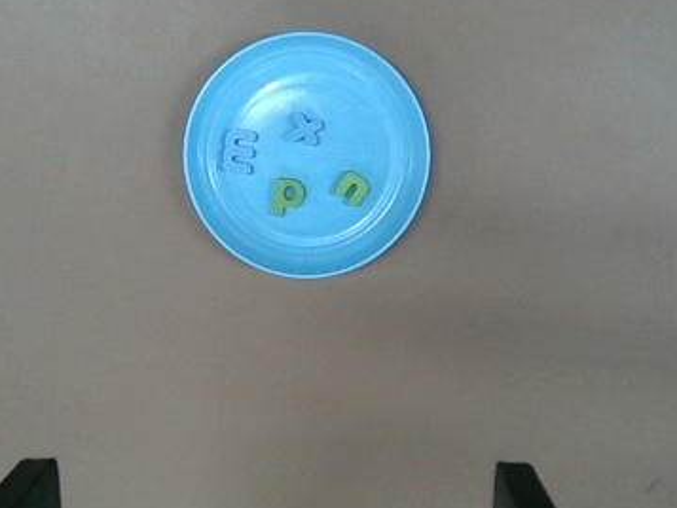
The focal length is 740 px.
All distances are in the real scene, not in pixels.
The Euclidean distance from the spot at column 668, row 243 to the spot at column 122, row 374 measures 49.5 centimeters.
The image puts the spot at column 505, row 241 at a depth of 64.1 centimeters.
As far as I can tell, the spot at column 224, row 86 is 58.9 centimeters from the camera.
Measured from the camera, the spot at column 296, row 42 is 57.9 centimeters away.
The distance from the camera to the spot at column 122, row 374 comes out to 65.4 centimeters.
